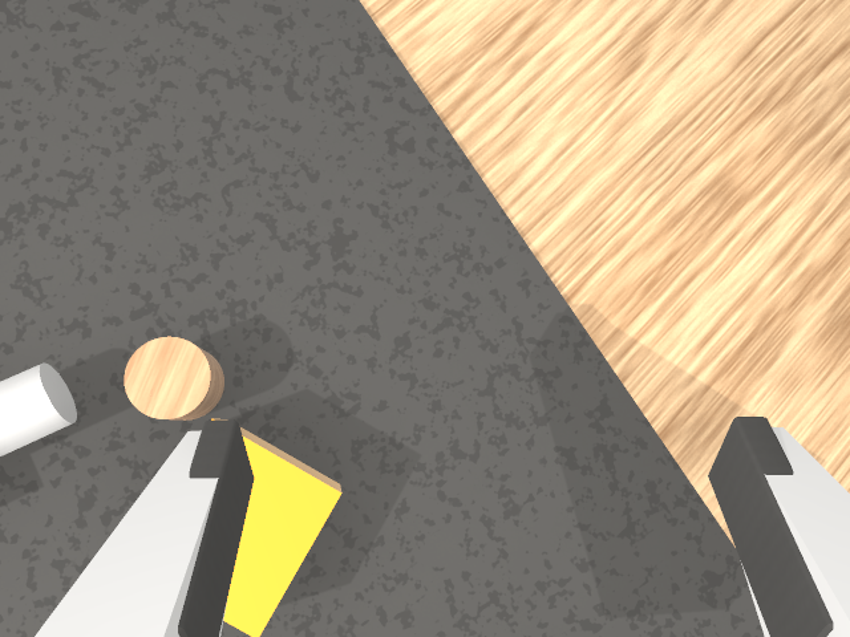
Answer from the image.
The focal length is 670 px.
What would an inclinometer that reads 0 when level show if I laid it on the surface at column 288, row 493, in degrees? 0
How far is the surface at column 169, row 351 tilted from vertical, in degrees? 90
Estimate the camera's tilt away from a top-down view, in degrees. 12
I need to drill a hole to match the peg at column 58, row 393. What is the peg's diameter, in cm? 1.9
